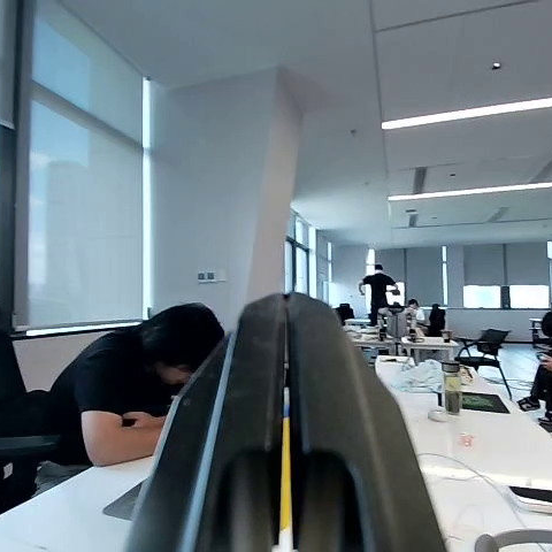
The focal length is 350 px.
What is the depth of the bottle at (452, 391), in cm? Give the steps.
True span ≈ 18.2 cm
Endpoints: (451, 361), (453, 414)
Apparent span = √((453 − 451)² + (414 − 361)²) = 53 px
Depth = focal length × true span ÷ apparent span = 350 × 18.2 ÷ 53 = 120.2 cm
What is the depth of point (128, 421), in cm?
95.8
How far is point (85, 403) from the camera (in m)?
0.935
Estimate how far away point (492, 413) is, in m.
1.235
